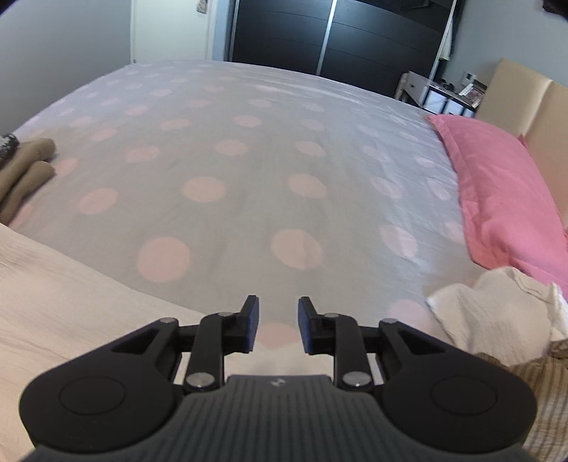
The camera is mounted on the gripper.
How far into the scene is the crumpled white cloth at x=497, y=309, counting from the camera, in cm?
26.2 cm.
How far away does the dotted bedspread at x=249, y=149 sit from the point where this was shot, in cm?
52.5 cm.
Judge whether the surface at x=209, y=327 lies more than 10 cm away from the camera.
No.
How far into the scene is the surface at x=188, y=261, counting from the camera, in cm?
32.1 cm.
